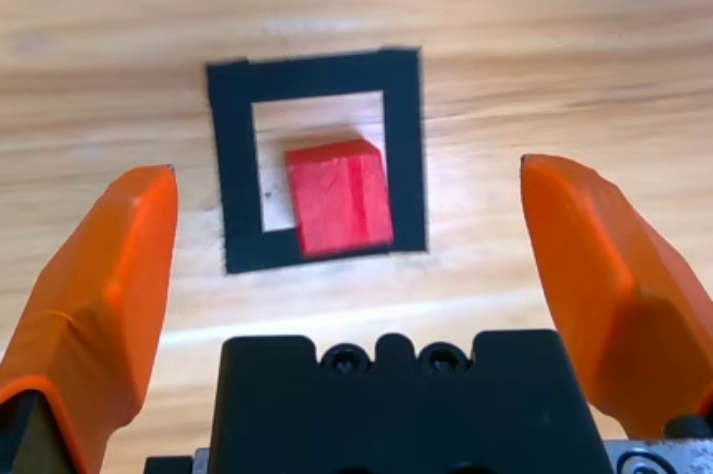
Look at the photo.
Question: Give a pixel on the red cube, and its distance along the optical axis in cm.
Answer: (337, 198), 28.3 centimeters

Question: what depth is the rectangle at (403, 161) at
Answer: 32.1 centimeters

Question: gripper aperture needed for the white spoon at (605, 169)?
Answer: Not visible

